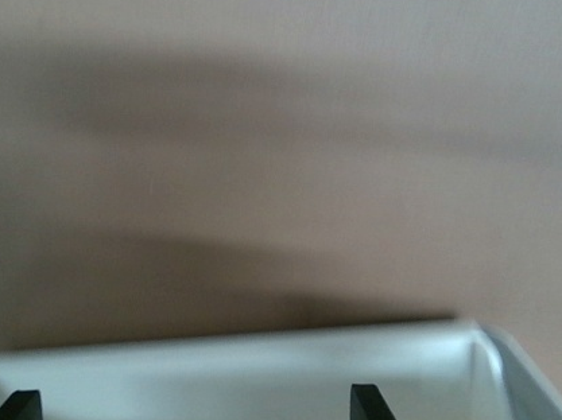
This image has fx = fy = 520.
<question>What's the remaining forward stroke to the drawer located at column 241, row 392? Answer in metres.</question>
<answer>Roughly 0.079 m.</answer>
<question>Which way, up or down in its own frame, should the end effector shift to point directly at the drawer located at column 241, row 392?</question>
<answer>Down.</answer>
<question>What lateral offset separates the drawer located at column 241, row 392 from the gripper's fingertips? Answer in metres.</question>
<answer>0.015 m to the right.</answer>
